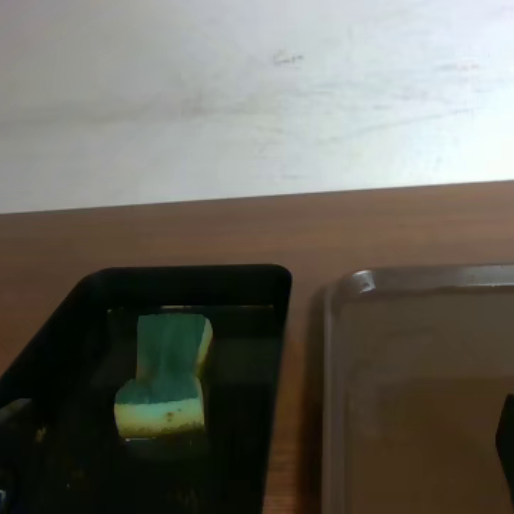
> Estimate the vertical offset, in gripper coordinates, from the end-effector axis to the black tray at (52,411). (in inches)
6.7 in down.
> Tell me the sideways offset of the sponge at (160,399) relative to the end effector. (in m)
0.071 m to the left.
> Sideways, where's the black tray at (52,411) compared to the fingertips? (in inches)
6.3 in to the left.
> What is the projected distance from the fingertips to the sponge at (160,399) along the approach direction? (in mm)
151 mm.
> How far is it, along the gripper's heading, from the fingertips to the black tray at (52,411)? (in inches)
6.9 in.
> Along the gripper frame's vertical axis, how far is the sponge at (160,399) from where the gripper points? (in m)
0.135 m down.
